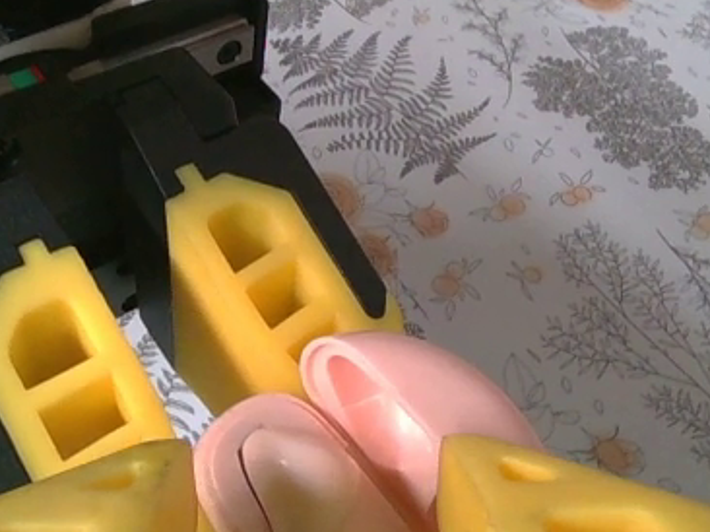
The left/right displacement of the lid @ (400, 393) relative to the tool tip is 0.011 metres right.
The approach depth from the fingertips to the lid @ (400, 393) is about 0.007 metres.
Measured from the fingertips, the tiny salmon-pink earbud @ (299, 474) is 0.006 metres away.
